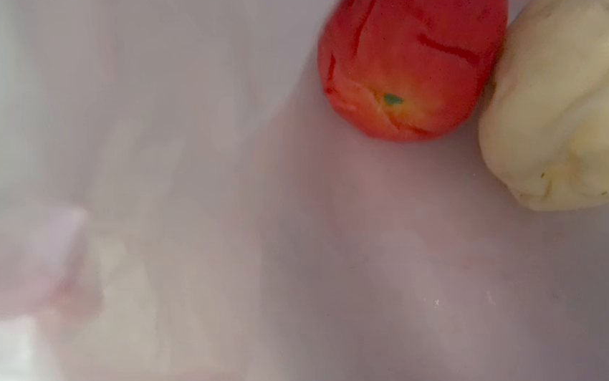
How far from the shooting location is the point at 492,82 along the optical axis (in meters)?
0.200

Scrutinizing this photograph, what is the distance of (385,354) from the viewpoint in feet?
0.635

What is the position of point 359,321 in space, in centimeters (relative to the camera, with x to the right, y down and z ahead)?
(2.2, 5.1, 19.6)

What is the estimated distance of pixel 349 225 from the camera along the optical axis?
0.685 feet

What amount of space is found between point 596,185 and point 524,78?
0.152 feet

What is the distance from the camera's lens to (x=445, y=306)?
0.204 meters

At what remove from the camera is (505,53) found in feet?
0.644

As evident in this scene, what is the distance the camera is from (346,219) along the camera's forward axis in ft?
0.687

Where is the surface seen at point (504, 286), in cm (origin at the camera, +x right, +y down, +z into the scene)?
(8.4, 4.0, 21.0)

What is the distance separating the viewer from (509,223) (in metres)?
0.220

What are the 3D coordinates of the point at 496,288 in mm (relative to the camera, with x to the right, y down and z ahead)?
(81, 40, 209)

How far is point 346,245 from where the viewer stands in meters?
0.206

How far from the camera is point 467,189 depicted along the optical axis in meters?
0.222
